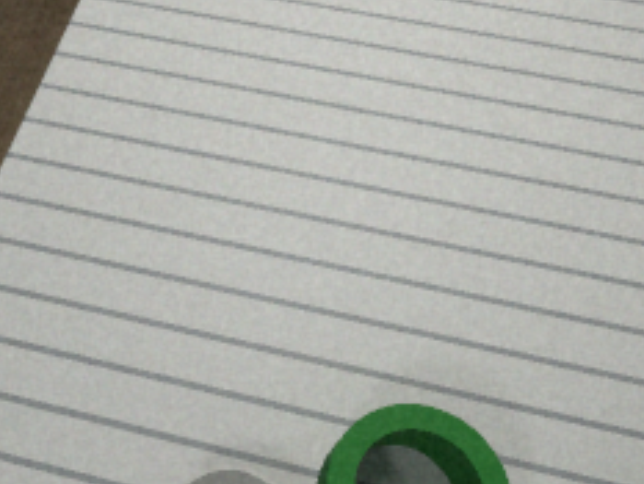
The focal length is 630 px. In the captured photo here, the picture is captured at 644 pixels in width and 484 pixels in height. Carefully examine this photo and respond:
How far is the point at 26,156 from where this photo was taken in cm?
49.7

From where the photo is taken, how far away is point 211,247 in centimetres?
48.1

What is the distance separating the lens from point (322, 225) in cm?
50.6

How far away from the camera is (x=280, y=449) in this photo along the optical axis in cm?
41.4

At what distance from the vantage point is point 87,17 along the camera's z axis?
0.58 m

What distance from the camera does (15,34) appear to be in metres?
1.64
